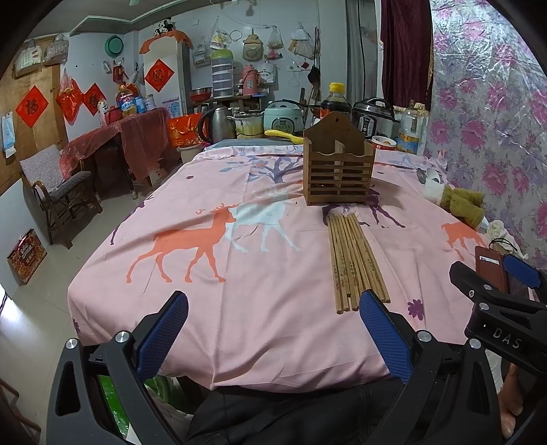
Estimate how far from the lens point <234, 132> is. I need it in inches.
About 41.7 inches from the camera.

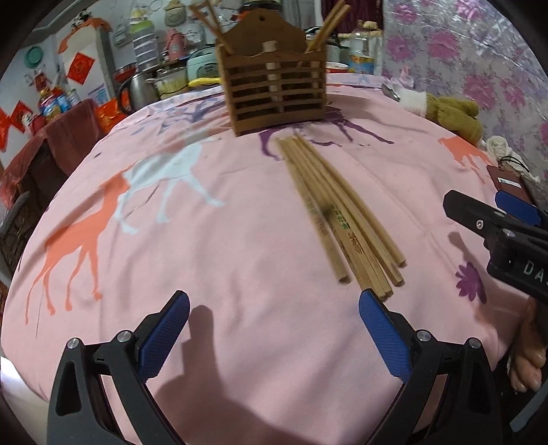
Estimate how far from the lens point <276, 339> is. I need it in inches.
About 4.0 inches from the camera.

